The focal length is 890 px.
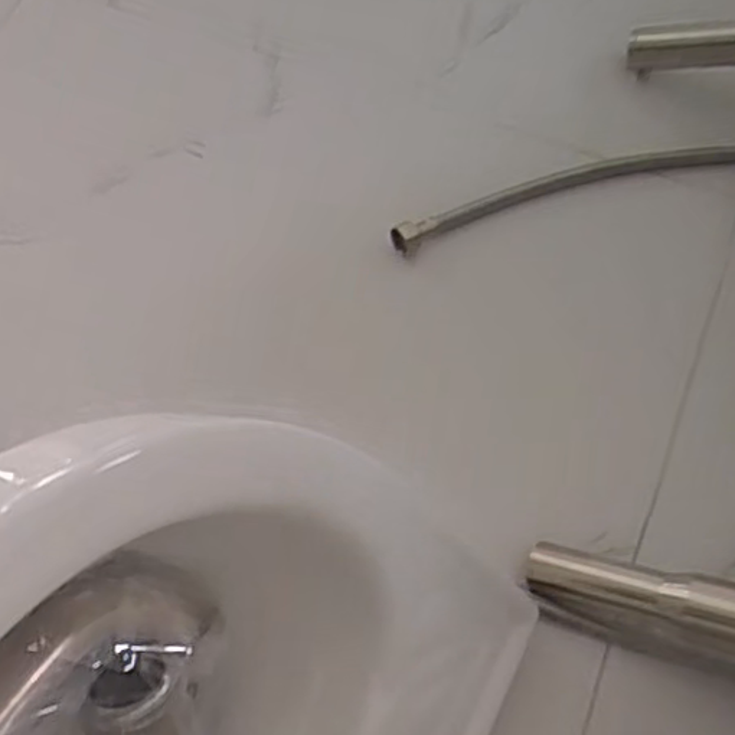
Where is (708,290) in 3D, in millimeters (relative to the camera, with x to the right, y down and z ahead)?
(248, -55, 656)

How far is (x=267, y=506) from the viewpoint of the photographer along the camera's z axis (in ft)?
1.097

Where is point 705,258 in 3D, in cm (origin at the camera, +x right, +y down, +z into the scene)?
(24.8, -7.9, 66.5)

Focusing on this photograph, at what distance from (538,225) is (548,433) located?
155mm

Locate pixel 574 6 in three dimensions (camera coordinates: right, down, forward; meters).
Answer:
(0.176, -0.307, 0.786)

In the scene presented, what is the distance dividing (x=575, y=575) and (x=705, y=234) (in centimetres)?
29.2

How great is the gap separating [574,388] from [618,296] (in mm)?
75

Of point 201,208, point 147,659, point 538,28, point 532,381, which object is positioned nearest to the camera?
point 147,659

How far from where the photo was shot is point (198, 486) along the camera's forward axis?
0.304 m

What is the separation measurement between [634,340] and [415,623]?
1.007 ft

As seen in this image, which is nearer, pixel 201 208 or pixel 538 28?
pixel 201 208

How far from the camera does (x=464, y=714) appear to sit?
48.1 centimetres

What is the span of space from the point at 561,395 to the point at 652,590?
16.9 cm

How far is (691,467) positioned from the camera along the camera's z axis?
1.995 ft

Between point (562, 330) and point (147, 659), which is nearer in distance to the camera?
point (147, 659)

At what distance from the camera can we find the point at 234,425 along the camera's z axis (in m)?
0.322

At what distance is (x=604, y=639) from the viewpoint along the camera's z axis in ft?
1.802

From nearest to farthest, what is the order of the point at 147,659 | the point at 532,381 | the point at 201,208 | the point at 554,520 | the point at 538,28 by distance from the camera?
1. the point at 147,659
2. the point at 554,520
3. the point at 532,381
4. the point at 201,208
5. the point at 538,28

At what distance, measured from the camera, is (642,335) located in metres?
0.642

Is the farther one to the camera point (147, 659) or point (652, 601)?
point (652, 601)

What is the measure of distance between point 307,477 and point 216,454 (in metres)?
0.046

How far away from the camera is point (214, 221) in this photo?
72.7 centimetres

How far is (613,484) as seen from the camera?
0.597 metres
